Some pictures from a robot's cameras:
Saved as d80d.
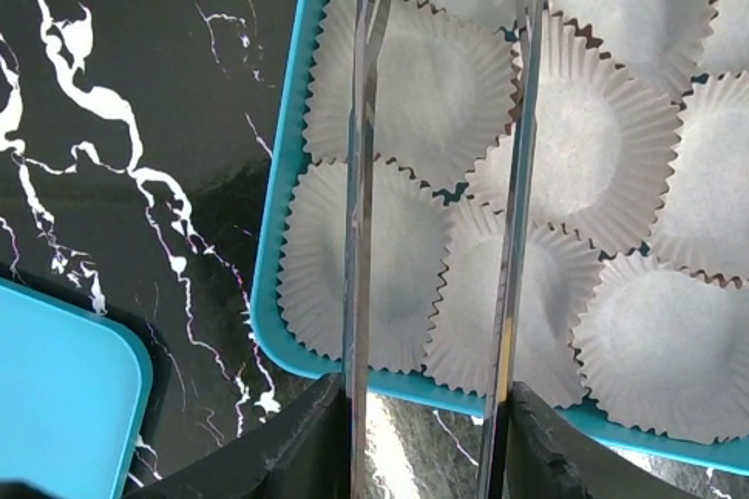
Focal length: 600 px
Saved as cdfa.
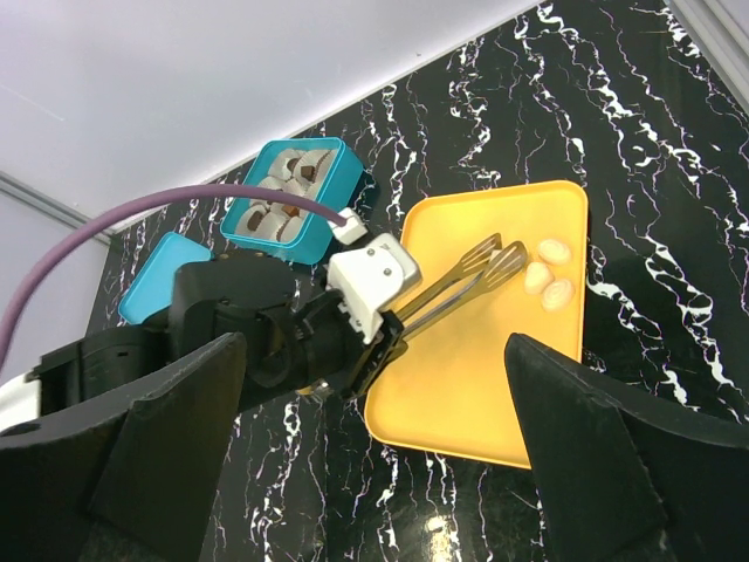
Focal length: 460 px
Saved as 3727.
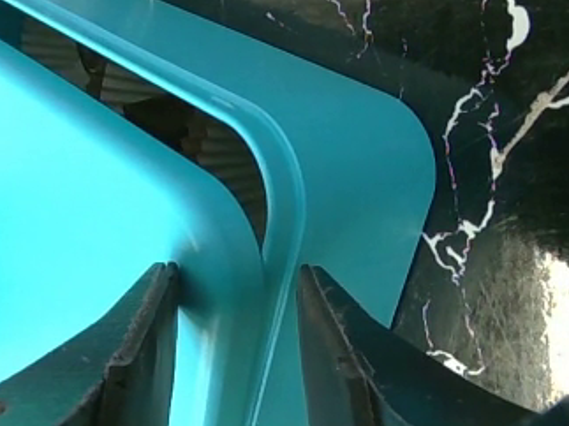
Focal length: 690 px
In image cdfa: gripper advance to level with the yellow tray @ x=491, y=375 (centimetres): 14.8
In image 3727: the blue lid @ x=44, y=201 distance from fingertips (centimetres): 7.5
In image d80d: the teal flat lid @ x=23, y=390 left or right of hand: left
